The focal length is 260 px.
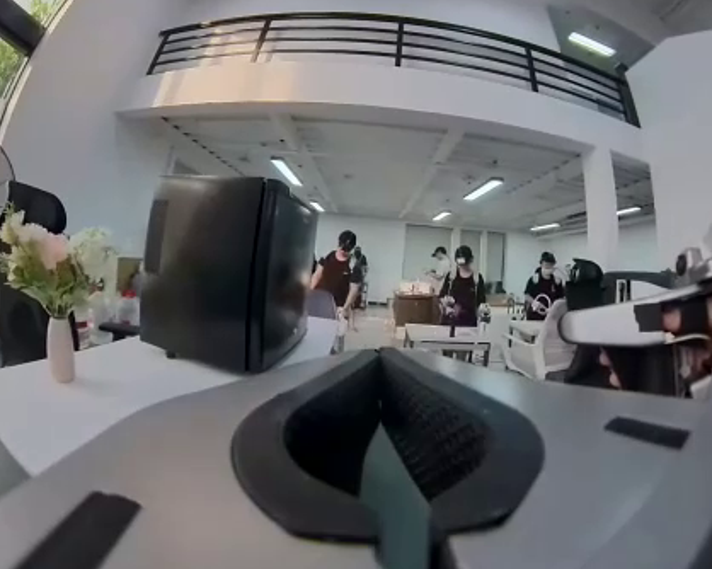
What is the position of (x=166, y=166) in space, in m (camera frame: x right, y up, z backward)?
(-2.758, 1.535, -2.958)

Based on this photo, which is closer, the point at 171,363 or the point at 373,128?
the point at 171,363

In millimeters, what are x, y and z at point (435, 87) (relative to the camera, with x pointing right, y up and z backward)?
(679, 1687, -1726)

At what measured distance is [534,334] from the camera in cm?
221.3

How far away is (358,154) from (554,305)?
120.37 inches

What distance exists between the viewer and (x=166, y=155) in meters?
2.89

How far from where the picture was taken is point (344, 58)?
1909 millimetres

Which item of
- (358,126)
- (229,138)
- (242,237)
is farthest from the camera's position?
(229,138)

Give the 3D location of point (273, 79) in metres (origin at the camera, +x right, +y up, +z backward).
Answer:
(-0.797, 1.798, -1.791)

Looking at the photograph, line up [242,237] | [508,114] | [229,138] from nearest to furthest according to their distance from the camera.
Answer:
[242,237], [508,114], [229,138]

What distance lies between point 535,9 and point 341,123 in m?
3.30

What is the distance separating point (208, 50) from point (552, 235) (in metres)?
7.78

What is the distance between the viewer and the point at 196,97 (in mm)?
1849

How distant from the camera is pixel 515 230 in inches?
216.34

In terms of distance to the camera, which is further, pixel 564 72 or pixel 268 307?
pixel 564 72

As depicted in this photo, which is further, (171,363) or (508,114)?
(508,114)

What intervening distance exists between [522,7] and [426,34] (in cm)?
177.6

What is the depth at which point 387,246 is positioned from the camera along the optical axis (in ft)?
19.83

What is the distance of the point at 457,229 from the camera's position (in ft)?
19.34

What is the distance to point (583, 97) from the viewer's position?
176.9 cm

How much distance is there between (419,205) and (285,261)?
5224mm

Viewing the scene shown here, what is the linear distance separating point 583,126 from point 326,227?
5353 millimetres

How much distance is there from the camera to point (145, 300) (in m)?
0.61
